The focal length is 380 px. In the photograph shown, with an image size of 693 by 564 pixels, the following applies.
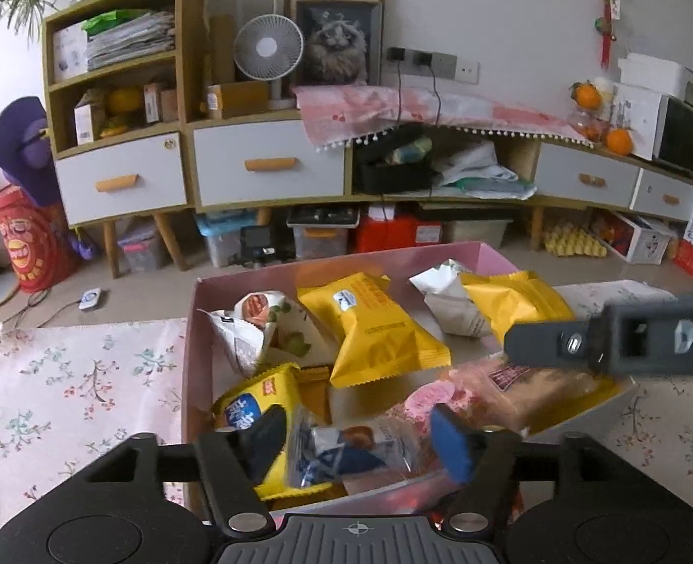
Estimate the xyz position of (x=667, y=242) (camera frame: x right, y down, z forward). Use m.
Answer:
(1.280, -0.203, 1.100)

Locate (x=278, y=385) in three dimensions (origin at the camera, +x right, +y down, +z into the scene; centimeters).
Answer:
(-3.6, 5.4, 19.0)

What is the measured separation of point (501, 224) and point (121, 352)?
1.081 metres

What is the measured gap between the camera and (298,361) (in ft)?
0.755

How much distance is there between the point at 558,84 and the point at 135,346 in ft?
4.705

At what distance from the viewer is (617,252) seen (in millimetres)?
1193

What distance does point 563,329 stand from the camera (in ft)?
0.319

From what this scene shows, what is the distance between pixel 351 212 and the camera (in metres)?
0.986

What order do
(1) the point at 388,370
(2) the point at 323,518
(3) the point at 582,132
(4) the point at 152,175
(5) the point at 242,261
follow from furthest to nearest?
1. (3) the point at 582,132
2. (5) the point at 242,261
3. (4) the point at 152,175
4. (1) the point at 388,370
5. (2) the point at 323,518

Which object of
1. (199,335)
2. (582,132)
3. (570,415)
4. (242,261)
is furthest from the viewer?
(582,132)

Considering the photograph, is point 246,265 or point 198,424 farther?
point 246,265

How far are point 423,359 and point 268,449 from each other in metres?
0.133

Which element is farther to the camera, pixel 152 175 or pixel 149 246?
pixel 149 246

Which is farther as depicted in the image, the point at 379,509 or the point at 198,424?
the point at 198,424

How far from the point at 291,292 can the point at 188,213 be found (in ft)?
2.662

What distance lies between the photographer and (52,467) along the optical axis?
0.539ft

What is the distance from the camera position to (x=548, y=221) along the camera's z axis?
4.032 ft

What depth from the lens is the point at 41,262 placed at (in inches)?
34.98

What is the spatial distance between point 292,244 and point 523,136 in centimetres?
70.5

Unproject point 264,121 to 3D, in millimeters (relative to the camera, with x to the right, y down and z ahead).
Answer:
(-189, -371, 800)

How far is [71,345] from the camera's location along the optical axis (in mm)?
261

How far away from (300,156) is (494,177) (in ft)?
1.702

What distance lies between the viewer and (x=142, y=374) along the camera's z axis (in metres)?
0.241
